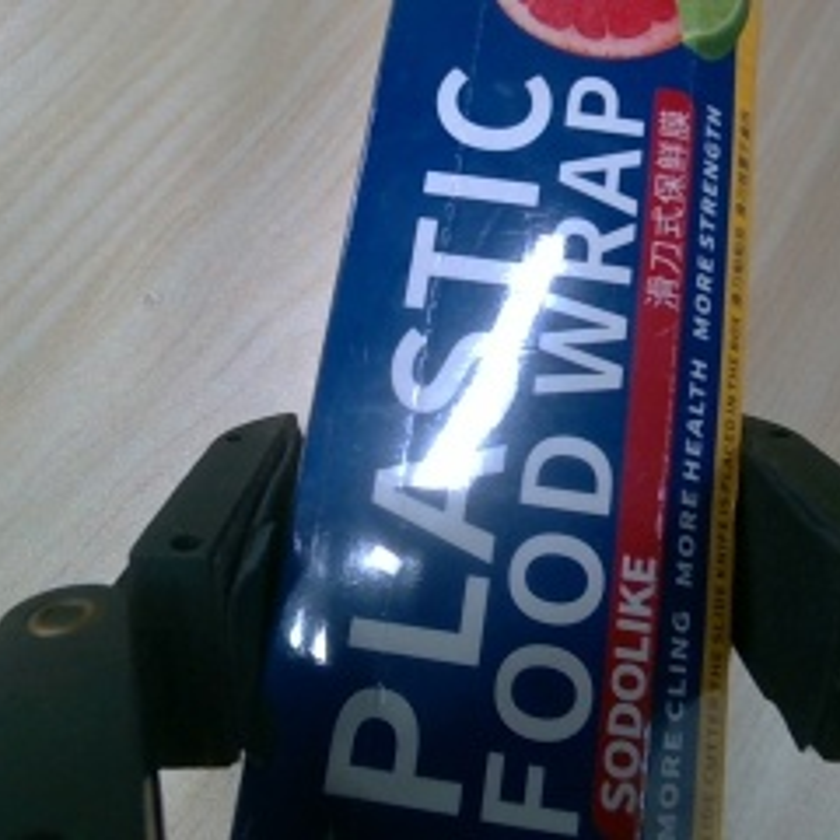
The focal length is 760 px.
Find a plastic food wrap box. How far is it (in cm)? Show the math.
Location: (526, 404)
Edges: (314, 410), (737, 433)
Size in the image = sqrt((737 - 314)**2 + (433 - 410)**2) = 424 px
Real size ~ 4.6 cm
Distance = focal length * real size / size in the image = 760 * 4.6 / 424 = 8.2 cm
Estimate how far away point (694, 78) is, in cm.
9.1
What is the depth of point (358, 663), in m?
0.076
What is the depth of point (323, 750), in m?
0.074
